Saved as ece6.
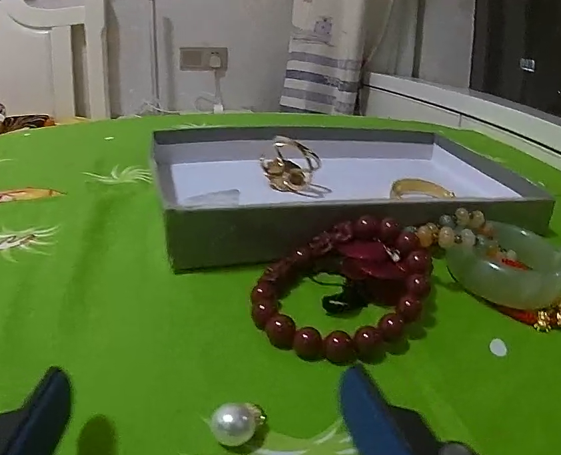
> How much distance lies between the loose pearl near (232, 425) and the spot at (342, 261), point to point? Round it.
About 10 cm.
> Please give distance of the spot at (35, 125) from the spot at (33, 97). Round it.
About 24 cm.
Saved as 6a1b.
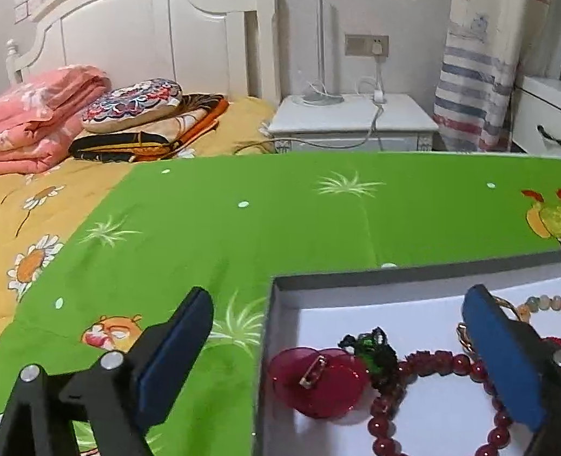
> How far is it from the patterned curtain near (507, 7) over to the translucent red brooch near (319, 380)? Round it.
About 93 cm.
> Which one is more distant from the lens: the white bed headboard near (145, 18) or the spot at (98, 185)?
The white bed headboard near (145, 18).
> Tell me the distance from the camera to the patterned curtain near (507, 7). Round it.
About 56 cm.
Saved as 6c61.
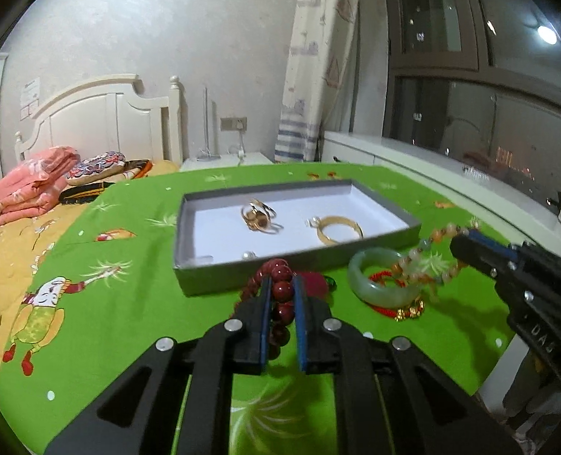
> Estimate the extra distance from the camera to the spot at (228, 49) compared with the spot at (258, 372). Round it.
About 100 cm.
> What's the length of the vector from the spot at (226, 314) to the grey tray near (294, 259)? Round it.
About 8 cm.
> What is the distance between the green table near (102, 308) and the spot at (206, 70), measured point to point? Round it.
About 146 cm.
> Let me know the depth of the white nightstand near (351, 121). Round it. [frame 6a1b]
About 96 cm.
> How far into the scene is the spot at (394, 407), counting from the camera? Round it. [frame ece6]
About 9 cm.
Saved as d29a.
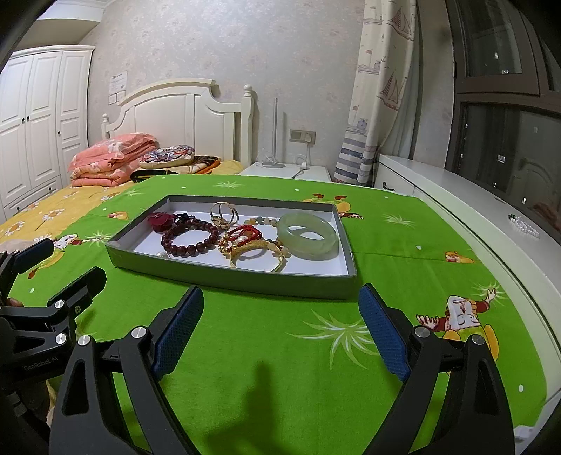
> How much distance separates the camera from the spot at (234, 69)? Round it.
About 117 cm.
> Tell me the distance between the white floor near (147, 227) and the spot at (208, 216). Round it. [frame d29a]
About 10 cm.
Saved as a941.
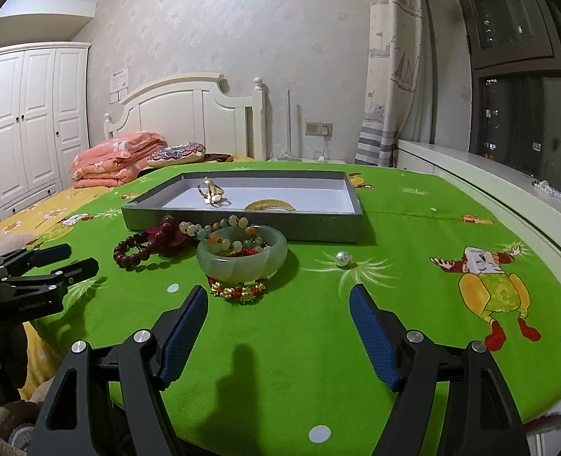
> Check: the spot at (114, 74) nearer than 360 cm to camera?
Yes.
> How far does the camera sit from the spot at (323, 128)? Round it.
About 142 cm.
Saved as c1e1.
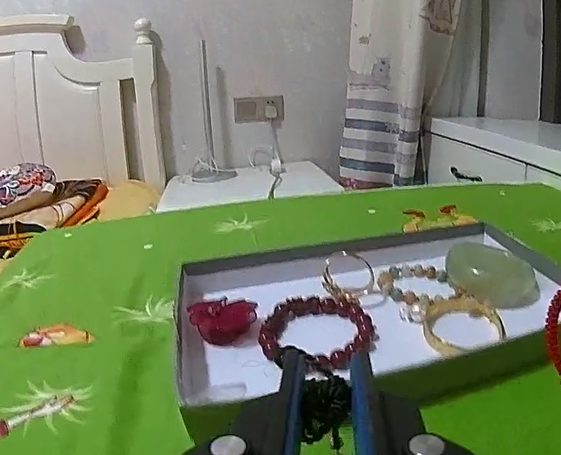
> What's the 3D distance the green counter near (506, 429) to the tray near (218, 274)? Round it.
About 25 cm.
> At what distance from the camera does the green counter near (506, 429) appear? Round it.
About 19 cm.
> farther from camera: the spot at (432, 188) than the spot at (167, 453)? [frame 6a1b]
Yes.
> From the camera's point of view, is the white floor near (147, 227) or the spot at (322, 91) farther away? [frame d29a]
The spot at (322, 91).
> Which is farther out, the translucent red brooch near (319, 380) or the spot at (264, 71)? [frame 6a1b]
The spot at (264, 71).
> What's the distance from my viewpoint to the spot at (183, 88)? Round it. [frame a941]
About 140 cm.
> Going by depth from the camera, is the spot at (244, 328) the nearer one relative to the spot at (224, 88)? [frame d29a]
Yes.
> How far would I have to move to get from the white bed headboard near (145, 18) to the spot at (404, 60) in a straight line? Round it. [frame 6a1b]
About 109 cm.
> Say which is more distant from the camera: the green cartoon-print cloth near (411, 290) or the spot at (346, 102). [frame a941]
The spot at (346, 102).
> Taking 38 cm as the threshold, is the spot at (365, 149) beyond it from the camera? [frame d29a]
Yes.
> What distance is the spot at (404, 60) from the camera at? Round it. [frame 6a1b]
About 114 cm.
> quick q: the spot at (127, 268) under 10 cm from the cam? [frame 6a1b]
No.
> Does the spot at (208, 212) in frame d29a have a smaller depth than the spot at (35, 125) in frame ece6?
Yes.
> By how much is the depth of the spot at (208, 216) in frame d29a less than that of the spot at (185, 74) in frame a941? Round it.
100 cm.
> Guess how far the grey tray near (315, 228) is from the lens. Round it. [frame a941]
About 23 cm.
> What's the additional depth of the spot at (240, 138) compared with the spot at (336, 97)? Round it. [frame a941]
About 20 cm.
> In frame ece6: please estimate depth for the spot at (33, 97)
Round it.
About 124 cm.
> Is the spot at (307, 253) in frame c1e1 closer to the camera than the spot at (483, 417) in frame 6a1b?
No.
